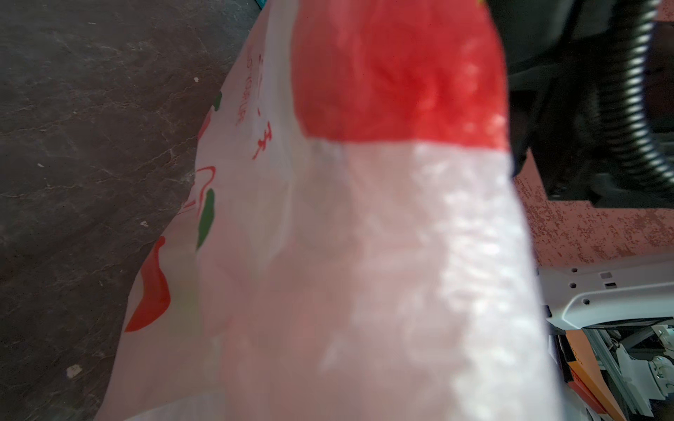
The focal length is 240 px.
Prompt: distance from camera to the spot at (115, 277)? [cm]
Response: Approximately 18.8 cm.

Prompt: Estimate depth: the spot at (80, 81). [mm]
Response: Approximately 221 mm.

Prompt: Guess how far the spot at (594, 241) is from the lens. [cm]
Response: Approximately 50.1 cm.

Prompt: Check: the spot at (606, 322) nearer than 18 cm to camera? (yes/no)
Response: No.

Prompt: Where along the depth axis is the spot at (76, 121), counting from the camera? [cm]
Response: Approximately 20.8 cm.

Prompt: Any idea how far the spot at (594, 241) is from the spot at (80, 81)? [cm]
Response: Approximately 85.7 cm.

